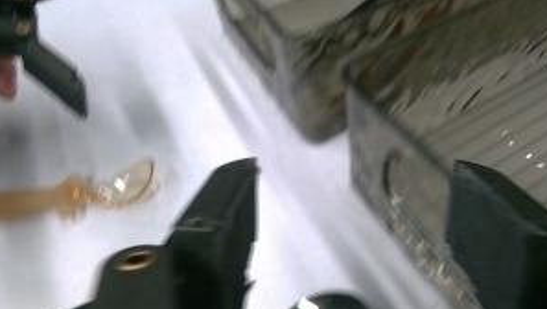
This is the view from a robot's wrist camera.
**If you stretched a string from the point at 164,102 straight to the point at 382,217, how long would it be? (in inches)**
The distance from the point at 164,102 to the point at 382,217 is 6.8 inches.

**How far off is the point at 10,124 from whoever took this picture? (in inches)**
From the lens, the point at 10,124 is about 11.9 inches away.

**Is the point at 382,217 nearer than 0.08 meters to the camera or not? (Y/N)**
N

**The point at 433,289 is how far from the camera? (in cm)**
From where the picture was taken, the point at 433,289 is about 17.2 centimeters away.

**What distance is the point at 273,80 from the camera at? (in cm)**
Seen from the camera, the point at 273,80 lies at a depth of 24.4 centimeters.

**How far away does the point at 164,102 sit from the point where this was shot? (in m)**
Measured from the camera, the point at 164,102 is 0.288 meters away.

